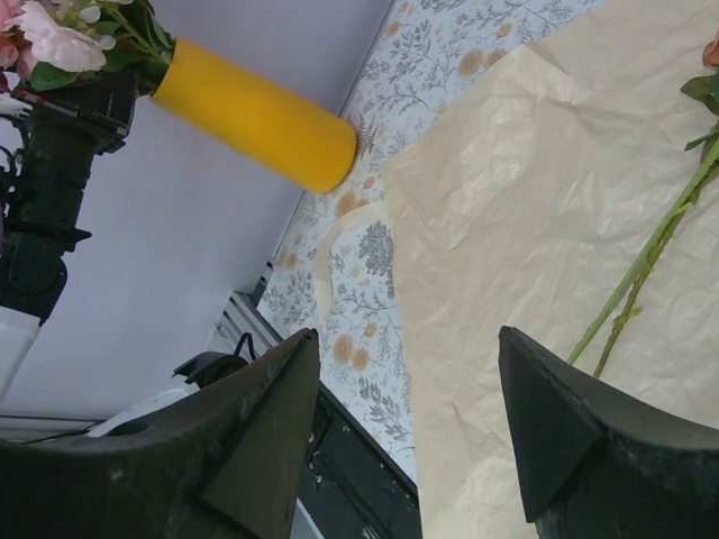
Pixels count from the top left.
Prompt: For this image, determine the depth of the surface at (294, 430).
A) 8.5 inches
B) 2.5 inches
C) 4.6 inches
D) 15.6 inches
Response: C)

Prompt: For this image, determine the depth of the surface at (333, 239).
A) 52.8 inches
B) 15.9 inches
C) 29.0 inches
D) 96.2 inches
Response: C)

Prompt: For this image, determine the depth of the surface at (430, 412).
A) 5.8 inches
B) 10.7 inches
C) 19.6 inches
D) 3.2 inches
Response: C)

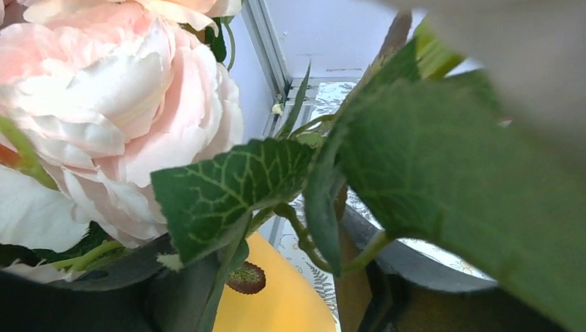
Prompt: For this image, determine the depth of the surface at (55, 200).
A) 2.6 inches
B) 4.3 inches
Response: B)

Prompt: For this image, determine the depth of the surface at (64, 31).
A) 1.8 inches
B) 3.8 inches
C) 2.6 inches
Response: B)

Prompt: For this image, determine the depth of the surface at (183, 144).
A) 2.1 inches
B) 1.1 inches
C) 7.5 inches
D) 3.9 inches
Response: D)

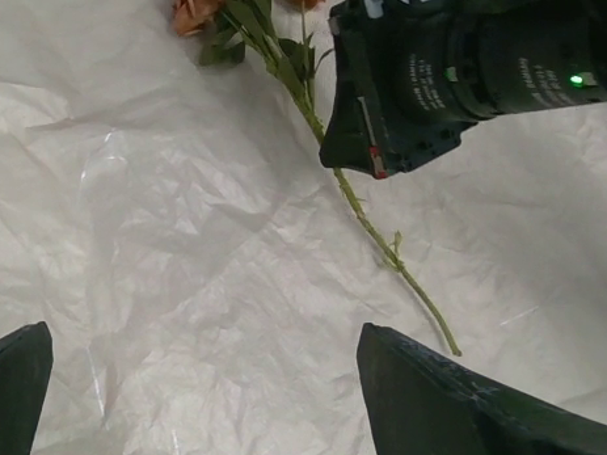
Prompt: For this image, determine the depth of the surface at (447, 253).
A) 81.0 inches
B) 18.0 inches
C) 38.2 inches
D) 172.1 inches
Response: B)

Prompt: For this image, determine the depth of the surface at (357, 24).
A) 12.1 inches
B) 22.4 inches
Response: A)

Prompt: For this image, determine the depth of the surface at (345, 333).
A) 7.4 inches
B) 3.4 inches
C) 33.9 inches
D) 15.8 inches
Response: D)

